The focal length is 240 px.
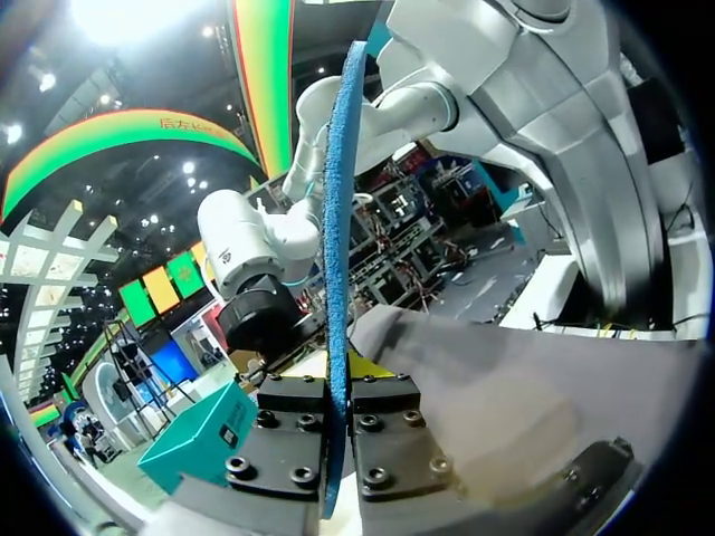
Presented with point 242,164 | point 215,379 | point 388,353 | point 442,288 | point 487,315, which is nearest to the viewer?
point 388,353

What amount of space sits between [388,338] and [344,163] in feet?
2.07

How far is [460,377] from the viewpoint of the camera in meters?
0.32

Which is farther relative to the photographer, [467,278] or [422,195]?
[422,195]

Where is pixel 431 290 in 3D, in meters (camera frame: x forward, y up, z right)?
(2.659, -0.280, 0.973)

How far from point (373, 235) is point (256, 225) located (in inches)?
88.54

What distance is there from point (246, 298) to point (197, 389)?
547.8 cm

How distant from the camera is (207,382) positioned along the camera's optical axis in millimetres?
4189

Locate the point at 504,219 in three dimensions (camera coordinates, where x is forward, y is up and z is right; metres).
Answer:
(0.972, 0.236, 0.769)

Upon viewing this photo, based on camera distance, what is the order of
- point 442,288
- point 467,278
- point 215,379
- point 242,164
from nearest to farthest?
1. point 467,278
2. point 442,288
3. point 215,379
4. point 242,164

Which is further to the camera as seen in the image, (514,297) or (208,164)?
(208,164)

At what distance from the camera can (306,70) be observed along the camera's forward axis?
4.02 metres

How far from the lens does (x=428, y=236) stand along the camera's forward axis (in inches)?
104.85

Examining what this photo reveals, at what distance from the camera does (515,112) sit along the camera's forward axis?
240mm

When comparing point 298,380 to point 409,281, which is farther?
point 409,281

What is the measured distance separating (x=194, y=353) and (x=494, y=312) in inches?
288.66

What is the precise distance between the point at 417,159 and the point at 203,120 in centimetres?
520.9

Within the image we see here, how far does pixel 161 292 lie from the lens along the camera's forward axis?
5.58m

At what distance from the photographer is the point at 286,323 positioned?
233 millimetres

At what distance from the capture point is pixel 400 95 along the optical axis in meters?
0.35

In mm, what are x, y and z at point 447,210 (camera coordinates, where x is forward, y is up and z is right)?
(4662, 1211, 2106)

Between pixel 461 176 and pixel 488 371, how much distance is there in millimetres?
5203

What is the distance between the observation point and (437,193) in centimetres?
472.1
